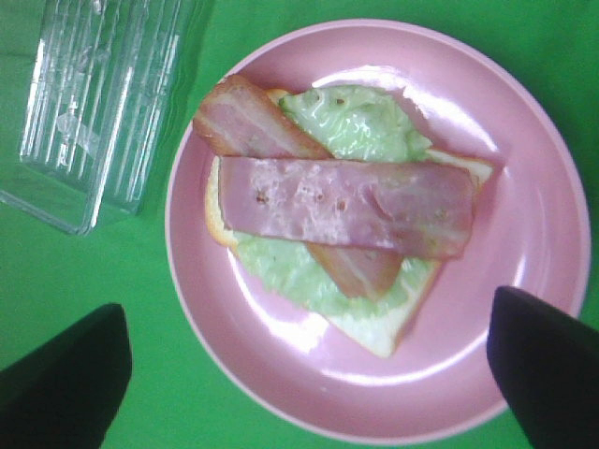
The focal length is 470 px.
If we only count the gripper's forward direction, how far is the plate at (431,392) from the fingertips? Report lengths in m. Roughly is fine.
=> approximately 0.09 meters
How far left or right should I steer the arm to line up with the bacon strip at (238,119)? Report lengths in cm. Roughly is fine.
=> 3 centimeters left
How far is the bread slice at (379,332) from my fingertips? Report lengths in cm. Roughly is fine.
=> approximately 12 centimeters
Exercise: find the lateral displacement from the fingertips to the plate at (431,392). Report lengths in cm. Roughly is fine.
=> 7 centimeters right
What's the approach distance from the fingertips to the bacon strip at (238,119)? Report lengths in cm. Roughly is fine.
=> approximately 14 centimeters
